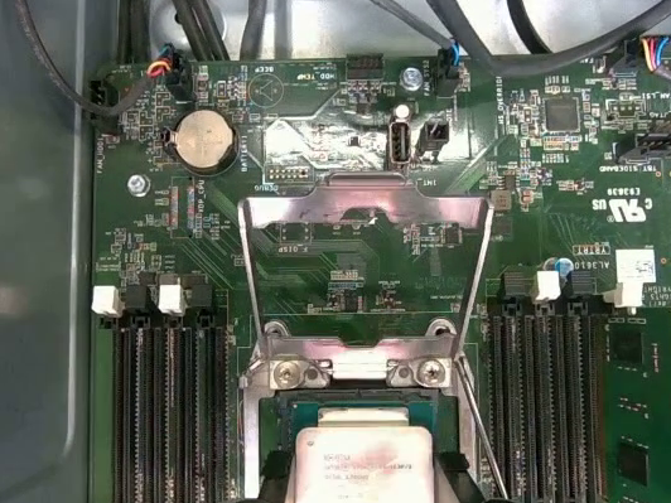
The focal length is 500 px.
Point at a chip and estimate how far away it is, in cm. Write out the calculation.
Position in the image: (560, 109)
Endpoints: (562, 97), (562, 131)
Span in the image = 131 - 97 = 34 px
Actual span ~ 1.2 cm
Depth = focal length * actual span / span in the image = 500 * 1.2 / 34 = 17.6 cm
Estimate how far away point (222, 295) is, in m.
0.168
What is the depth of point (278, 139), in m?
0.173
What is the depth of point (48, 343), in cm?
15.0
